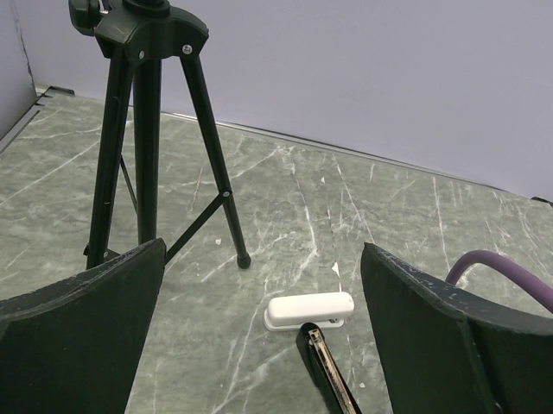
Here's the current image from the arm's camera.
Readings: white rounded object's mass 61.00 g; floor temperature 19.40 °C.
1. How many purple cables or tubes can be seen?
Just one
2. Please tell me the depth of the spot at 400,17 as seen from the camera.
55.7 centimeters from the camera.
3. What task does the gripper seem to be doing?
Reaching for the items on the floor
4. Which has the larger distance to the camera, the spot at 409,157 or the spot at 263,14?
The more distant is the spot at 409,157.
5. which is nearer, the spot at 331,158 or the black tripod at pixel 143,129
The black tripod at pixel 143,129 is nearer.
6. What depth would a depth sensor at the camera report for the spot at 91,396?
9.1 centimeters or so.
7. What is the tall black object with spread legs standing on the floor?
It is a tripod.
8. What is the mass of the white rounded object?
61.00 g
